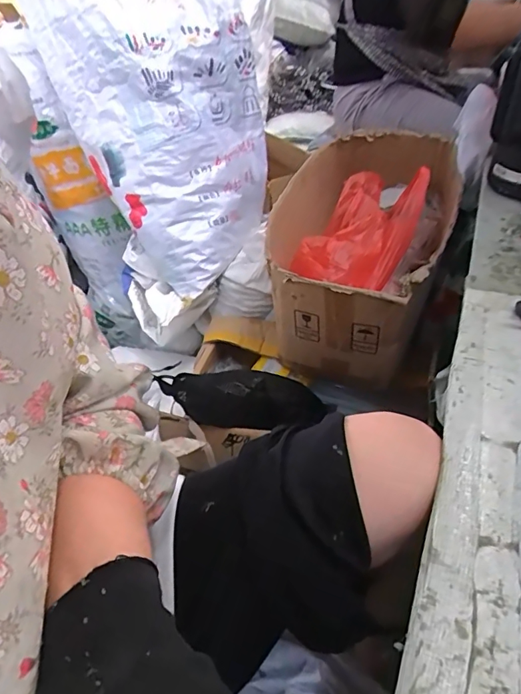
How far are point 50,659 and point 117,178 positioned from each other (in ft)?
2.870

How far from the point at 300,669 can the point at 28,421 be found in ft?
1.108

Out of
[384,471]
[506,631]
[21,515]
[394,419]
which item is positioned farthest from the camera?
[394,419]

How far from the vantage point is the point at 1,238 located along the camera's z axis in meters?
0.174

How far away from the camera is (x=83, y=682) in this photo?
0.562 ft

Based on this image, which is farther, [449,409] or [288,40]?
[288,40]

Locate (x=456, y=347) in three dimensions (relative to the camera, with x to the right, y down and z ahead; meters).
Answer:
(0.171, 0.001, 0.401)

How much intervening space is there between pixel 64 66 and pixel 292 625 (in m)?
0.962

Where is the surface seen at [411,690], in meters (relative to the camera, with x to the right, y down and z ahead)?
(0.074, 0.169, 0.226)

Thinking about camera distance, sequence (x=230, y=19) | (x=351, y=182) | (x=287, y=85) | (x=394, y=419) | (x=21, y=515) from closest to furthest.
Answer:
(x=21, y=515), (x=394, y=419), (x=351, y=182), (x=230, y=19), (x=287, y=85)

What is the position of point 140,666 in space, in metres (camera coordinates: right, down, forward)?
(-0.044, 0.119, 0.171)

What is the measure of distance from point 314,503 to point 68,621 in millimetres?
170

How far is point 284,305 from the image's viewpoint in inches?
28.86

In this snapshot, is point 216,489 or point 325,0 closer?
point 216,489

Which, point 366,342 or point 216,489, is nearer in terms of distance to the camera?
point 216,489

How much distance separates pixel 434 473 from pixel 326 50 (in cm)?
231.7

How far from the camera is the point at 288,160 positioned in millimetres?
1503

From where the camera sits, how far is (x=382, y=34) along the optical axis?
123.7 centimetres

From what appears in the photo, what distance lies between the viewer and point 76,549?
0.219 m

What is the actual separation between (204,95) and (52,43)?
11.08 inches

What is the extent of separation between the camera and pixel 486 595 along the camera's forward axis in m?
0.252

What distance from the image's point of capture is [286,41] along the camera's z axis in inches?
96.13

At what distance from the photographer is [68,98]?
874 millimetres
